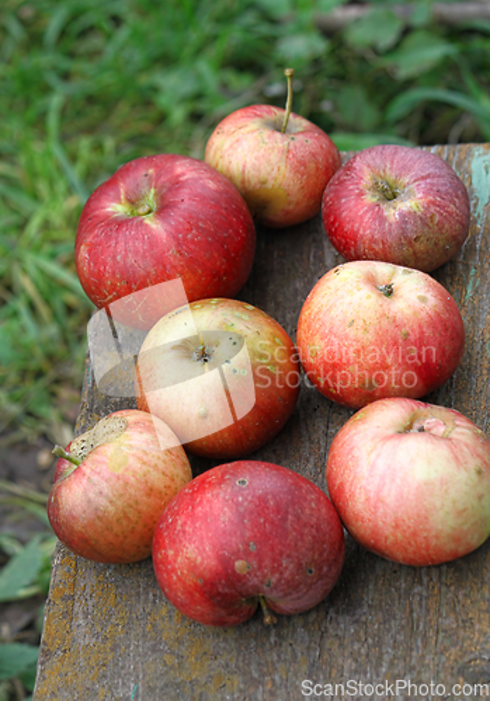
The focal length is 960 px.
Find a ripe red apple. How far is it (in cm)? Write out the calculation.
Location: (247, 544)
Edge pixels: (153, 560), (341, 529)
Size in the image = sqrt((341 - 153)^2 + (560 - 529)^2) = 191 px
Physical size ≈ 7.2 cm
Depth = focal length * physical size / size in the image = 960 * 7.2 / 191 = 36.2 cm
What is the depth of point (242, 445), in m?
0.418
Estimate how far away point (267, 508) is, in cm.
36.2
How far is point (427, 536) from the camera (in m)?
0.361
